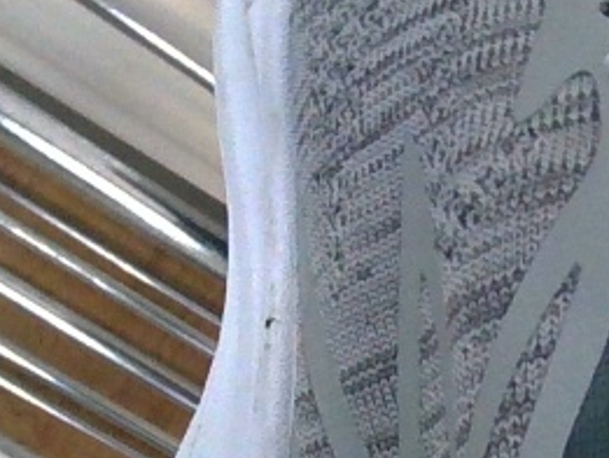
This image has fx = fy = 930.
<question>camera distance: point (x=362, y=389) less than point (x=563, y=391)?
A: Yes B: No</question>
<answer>B</answer>
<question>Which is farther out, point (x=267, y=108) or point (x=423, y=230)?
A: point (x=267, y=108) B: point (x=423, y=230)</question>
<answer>A</answer>
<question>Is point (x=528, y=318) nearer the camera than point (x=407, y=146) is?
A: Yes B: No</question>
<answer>A</answer>
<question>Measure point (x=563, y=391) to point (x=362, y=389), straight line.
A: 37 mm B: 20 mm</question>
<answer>A</answer>
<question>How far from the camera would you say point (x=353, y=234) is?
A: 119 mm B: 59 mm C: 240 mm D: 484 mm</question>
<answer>A</answer>
